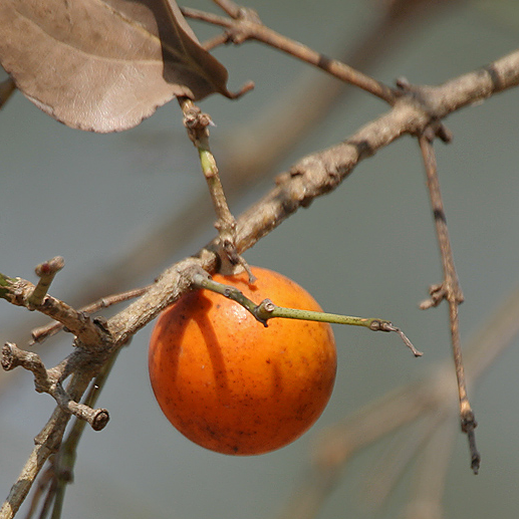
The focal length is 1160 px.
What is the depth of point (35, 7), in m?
0.225
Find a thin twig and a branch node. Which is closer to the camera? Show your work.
Thin twig: pixel (449, 291), depth ≈ 23.5 cm
Branch node: pixel (44, 280), depth ≈ 18.6 cm
Compare the depths: 18.6 < 23.5
Closer: branch node
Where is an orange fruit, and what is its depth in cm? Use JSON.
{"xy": [241, 366], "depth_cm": 22.4}
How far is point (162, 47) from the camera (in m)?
0.242
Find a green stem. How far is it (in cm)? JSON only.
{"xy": [297, 314], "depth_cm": 19.6}
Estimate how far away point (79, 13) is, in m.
0.231
